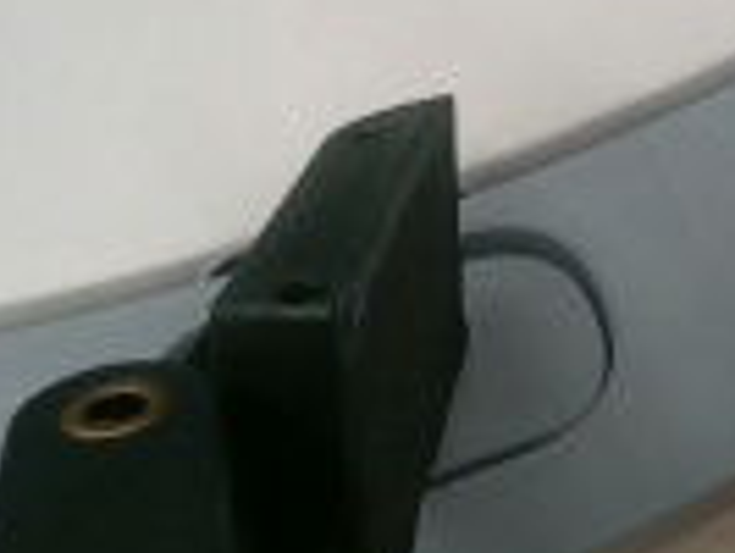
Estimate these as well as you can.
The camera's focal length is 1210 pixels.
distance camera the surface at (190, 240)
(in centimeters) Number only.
10.3
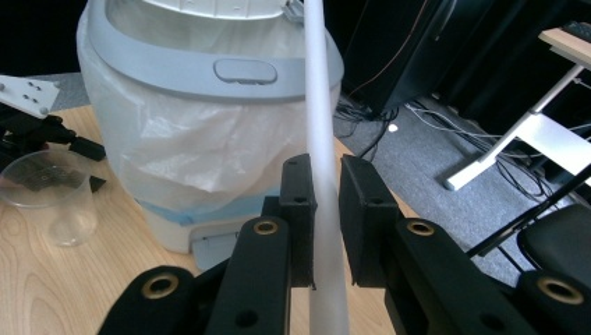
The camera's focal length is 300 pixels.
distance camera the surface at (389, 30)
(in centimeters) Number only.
136.8
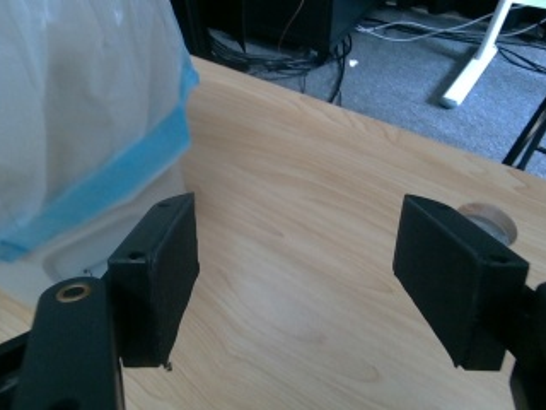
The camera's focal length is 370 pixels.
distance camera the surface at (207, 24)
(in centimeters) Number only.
144.4
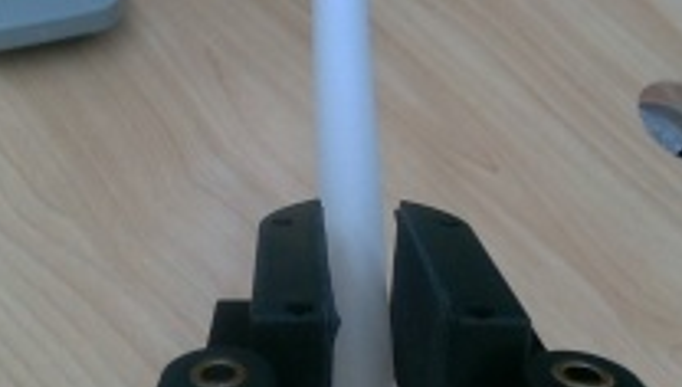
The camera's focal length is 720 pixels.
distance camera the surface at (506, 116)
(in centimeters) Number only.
33.3
